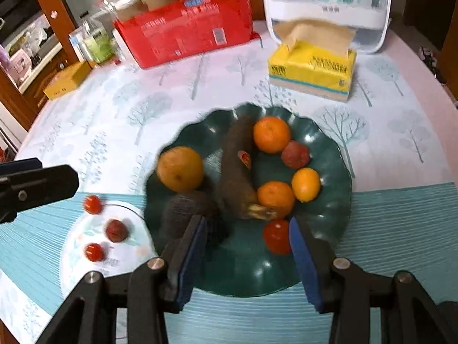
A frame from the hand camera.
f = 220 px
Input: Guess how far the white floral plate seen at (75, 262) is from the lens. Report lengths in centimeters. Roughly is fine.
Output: About 23 cm.
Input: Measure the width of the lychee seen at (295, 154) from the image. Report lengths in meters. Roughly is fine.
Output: About 0.03 m.
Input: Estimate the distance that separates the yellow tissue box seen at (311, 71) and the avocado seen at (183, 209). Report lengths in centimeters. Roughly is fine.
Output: About 26 cm.
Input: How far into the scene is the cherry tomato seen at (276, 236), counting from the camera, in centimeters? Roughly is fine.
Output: About 20 cm.
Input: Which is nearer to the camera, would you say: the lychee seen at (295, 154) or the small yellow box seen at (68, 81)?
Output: The lychee.
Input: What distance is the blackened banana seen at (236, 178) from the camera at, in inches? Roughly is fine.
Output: About 9 in.
